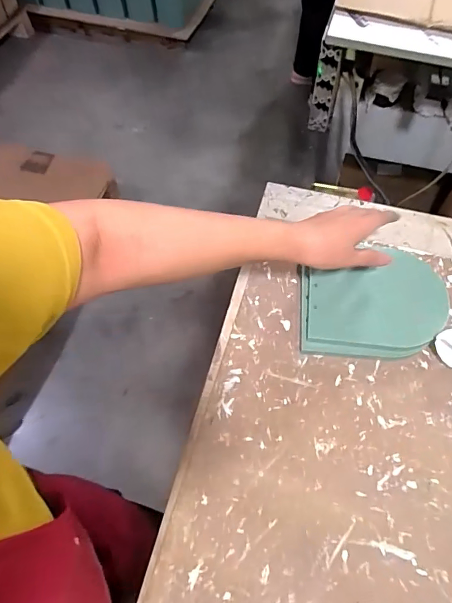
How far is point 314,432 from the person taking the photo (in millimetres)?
455

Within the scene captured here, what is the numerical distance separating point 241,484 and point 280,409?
0.088 metres

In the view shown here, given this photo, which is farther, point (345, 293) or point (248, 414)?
point (345, 293)

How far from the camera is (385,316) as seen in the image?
1.640ft

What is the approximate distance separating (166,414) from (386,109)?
4.111 ft

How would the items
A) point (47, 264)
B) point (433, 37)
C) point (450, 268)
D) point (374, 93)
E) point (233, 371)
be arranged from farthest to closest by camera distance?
1. point (374, 93)
2. point (433, 37)
3. point (450, 268)
4. point (233, 371)
5. point (47, 264)

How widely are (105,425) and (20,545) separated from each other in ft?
4.112

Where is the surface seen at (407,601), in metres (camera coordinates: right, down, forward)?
(0.167, 0.276, 0.379)

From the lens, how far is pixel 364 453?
1.455 feet

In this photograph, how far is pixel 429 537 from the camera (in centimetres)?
40.3

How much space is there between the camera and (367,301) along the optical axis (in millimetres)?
515

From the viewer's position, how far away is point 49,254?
27.3cm

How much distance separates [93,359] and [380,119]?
1.308 meters

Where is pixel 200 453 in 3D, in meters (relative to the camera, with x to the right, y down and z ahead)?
(-0.026, 0.161, 0.449)

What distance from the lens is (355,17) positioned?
964 millimetres

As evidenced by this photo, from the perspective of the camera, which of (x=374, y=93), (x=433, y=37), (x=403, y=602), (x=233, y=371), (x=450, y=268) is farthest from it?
(x=374, y=93)

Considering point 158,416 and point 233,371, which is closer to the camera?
point 233,371

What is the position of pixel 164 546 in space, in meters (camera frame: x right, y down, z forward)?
(-0.058, 0.234, 0.407)

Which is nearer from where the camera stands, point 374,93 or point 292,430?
point 292,430

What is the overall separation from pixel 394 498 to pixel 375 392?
11.2cm

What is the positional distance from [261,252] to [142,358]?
45.50 inches

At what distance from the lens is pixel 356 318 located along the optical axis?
50.2cm

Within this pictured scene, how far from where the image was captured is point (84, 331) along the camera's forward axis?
159.1cm
